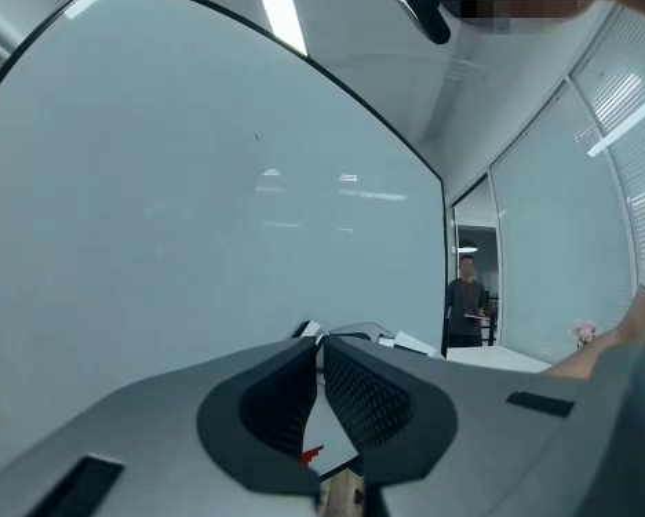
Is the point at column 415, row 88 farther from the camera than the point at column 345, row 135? yes
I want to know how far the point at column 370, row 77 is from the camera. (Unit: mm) Close to 1816 mm.
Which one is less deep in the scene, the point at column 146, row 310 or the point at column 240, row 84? The nearer one is the point at column 146, row 310.
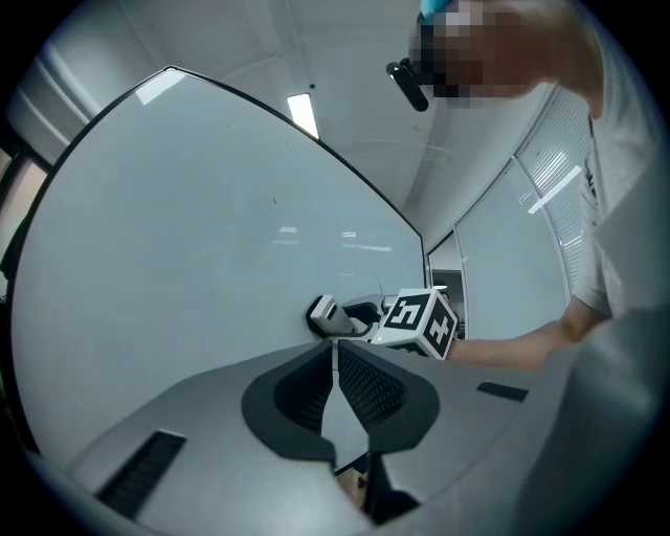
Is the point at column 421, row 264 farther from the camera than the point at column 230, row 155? yes
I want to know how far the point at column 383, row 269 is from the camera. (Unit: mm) Close to 490 mm.
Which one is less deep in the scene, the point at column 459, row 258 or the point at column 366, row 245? The nearer one is the point at column 366, row 245.
